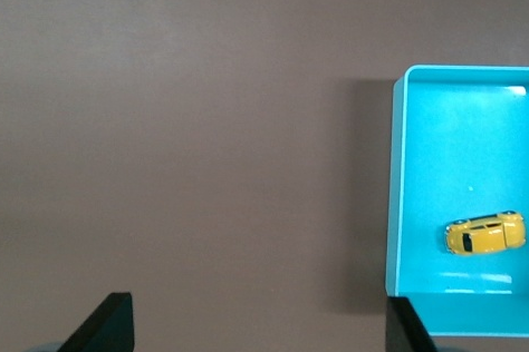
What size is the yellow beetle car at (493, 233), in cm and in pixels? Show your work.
Real span ≈ 10.3 cm
Opposite edges: (446, 242), (524, 228)
Span in the image = √((524 − 446)² + (242 − 228)²) = 79 px
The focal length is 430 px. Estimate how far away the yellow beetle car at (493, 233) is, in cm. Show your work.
Distance from the camera = focal length × real span ÷ span in the image = 430 × 10.3 ÷ 79 = 56.1 cm
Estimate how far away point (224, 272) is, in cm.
61.8
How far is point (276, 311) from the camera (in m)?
0.621
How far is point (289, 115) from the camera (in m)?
0.596
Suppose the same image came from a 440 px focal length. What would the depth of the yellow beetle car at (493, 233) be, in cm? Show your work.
Distance from the camera = focal length × real span ÷ span in the image = 440 × 10.3 ÷ 79 = 57.4 cm
